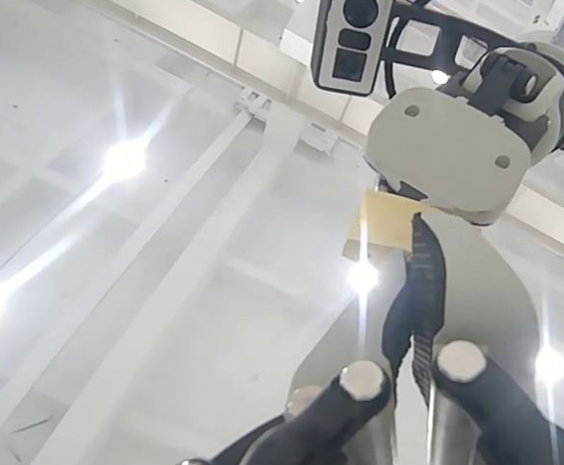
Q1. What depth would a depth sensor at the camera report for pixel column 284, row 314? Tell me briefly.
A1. About 4.85 meters from the camera.

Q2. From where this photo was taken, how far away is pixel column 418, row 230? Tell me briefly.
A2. Around 0.11 meters.

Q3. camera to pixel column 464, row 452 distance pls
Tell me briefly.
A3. I'd say 0.08 meters.

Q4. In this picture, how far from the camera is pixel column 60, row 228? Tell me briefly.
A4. Around 4.52 meters.

